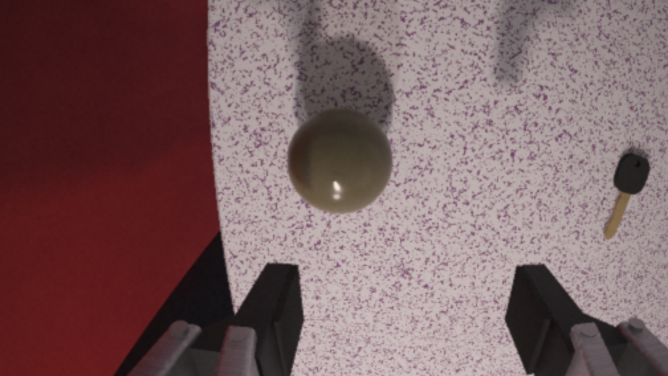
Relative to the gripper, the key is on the right.
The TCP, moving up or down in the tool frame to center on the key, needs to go 1.1 cm up.
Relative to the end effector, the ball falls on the left.
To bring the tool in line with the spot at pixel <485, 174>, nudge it right.
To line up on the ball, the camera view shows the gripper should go up.
